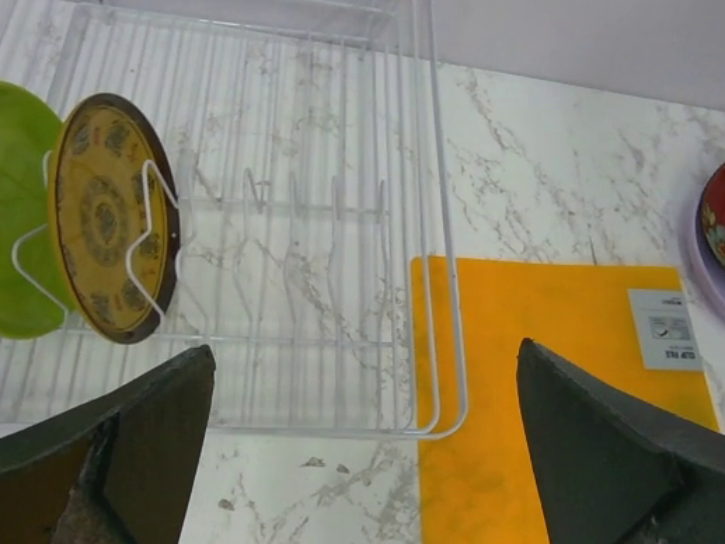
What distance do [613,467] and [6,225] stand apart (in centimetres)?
34.7

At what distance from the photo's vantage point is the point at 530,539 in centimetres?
37.3

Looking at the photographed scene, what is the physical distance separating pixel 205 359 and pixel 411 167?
38.3 cm

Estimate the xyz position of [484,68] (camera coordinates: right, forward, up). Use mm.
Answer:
(125, 566, 209)

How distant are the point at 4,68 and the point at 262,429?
1.229 ft

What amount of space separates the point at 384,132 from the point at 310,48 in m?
0.115

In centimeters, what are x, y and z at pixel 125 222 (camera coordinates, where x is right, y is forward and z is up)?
(-15.6, 36.3, 3.3)

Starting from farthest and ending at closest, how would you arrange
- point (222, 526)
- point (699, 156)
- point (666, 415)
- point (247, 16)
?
1. point (699, 156)
2. point (247, 16)
3. point (222, 526)
4. point (666, 415)

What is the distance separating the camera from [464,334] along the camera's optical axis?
43.1cm

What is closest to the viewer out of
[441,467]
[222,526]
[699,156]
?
[222,526]

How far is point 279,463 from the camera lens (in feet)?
1.209

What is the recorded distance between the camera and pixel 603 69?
561 millimetres

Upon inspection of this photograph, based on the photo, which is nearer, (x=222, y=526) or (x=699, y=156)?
(x=222, y=526)

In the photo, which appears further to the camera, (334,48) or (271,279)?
(334,48)

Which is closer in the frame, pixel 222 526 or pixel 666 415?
pixel 666 415

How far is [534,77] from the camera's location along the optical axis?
575 mm

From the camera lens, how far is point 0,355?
1.207ft

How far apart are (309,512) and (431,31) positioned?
42.9cm

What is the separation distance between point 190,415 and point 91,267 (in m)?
0.228

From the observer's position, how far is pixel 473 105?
54.2cm

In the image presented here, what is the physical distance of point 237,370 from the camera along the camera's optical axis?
391 mm

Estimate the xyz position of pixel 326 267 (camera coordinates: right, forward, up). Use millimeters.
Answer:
(-29, 439, 4)

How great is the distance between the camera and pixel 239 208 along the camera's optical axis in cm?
44.8
